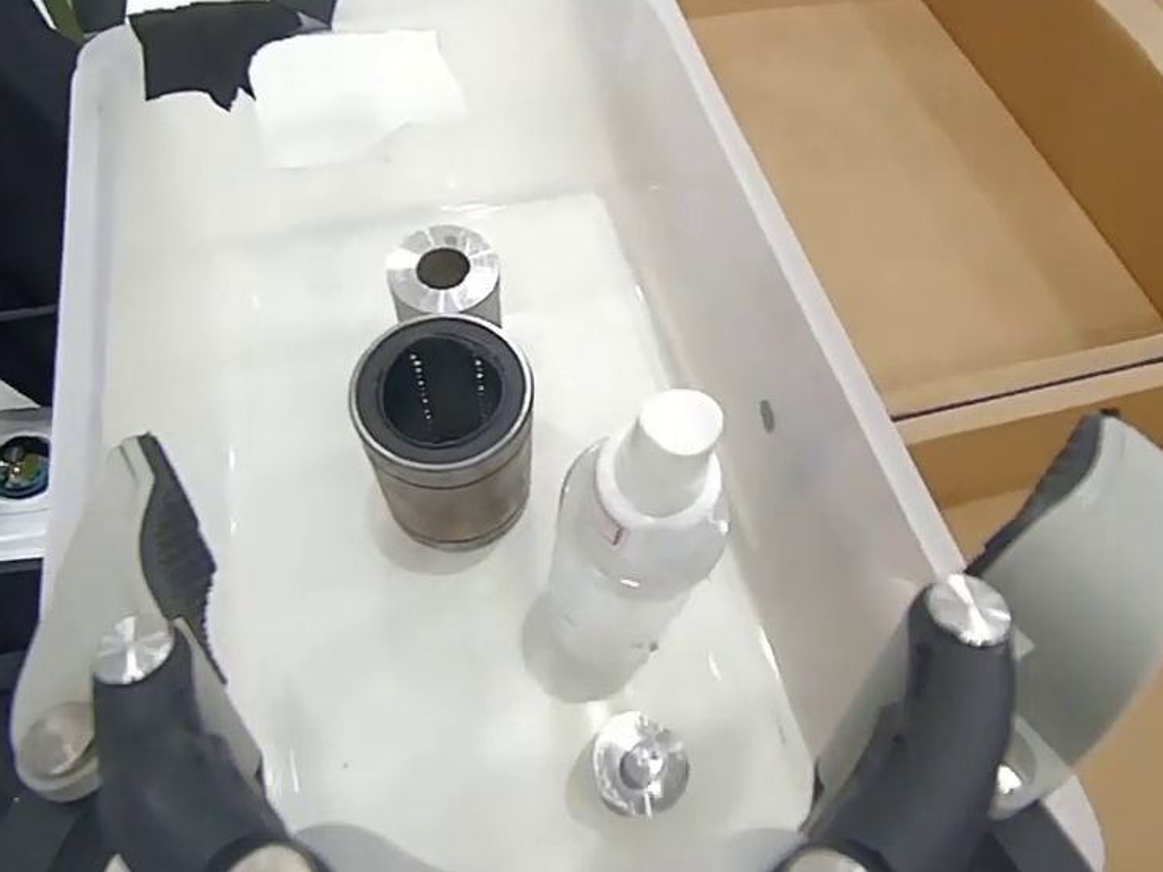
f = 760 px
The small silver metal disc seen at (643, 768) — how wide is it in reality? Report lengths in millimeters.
30

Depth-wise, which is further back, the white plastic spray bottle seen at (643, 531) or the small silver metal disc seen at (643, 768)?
small silver metal disc

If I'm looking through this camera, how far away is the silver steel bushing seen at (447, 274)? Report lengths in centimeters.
25.9

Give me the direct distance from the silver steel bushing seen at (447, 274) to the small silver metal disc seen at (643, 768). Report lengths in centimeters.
17.1

